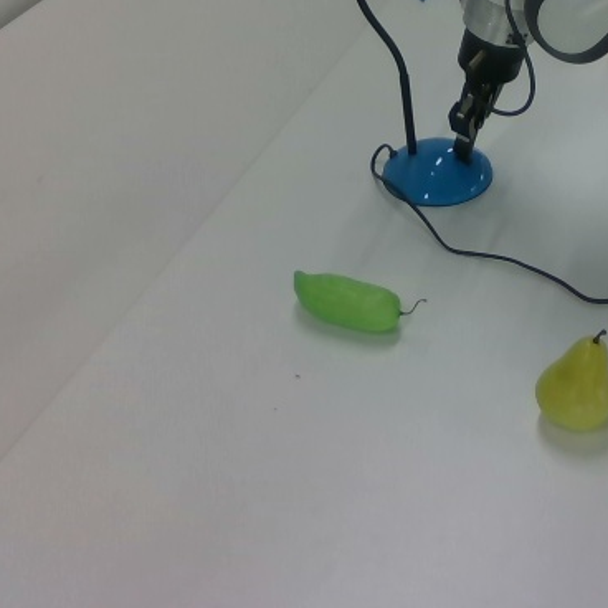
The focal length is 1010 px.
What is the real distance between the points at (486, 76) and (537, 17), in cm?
16.9
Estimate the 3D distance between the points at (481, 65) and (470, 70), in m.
0.02
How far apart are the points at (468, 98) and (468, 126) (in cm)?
3.2
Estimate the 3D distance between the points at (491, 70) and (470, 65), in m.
0.03
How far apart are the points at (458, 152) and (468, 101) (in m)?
0.10
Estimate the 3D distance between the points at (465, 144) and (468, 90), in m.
0.09
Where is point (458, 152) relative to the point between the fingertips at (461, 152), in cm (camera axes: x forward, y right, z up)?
-1.4, -0.4, -0.1
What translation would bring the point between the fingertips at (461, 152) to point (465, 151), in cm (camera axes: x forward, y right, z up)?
-2.0, 0.3, 0.1
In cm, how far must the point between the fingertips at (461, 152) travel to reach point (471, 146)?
2.2
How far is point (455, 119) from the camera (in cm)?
114.9
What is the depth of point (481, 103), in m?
1.17
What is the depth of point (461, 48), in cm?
113.9
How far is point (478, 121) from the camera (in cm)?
119.1
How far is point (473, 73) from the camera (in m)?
1.13
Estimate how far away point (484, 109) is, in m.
1.18
